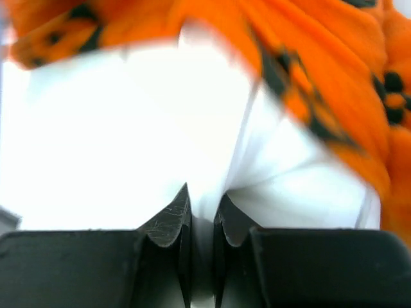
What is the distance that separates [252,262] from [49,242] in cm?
2.6

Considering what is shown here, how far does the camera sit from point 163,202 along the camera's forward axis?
0.157m

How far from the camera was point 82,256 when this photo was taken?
1.23 inches

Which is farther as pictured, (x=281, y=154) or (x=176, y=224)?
(x=281, y=154)

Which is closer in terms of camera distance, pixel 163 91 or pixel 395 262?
pixel 395 262

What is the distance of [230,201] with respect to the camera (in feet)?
0.358

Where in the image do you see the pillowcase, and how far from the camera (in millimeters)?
(141, 128), 172 millimeters

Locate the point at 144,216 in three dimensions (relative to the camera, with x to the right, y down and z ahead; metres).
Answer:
(-0.038, 0.040, 0.159)

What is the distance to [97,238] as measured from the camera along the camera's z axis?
33 millimetres

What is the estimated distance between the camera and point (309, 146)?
0.509 feet

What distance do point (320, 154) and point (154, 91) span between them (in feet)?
0.373

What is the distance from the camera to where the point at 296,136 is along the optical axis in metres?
0.155

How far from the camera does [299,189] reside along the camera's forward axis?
152 mm

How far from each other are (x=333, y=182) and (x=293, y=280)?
141mm

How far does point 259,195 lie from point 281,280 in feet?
0.414

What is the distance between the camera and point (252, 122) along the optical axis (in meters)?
0.154

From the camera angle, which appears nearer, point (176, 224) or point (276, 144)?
point (176, 224)

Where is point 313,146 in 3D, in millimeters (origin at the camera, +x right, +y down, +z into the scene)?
(67, -4, 155)
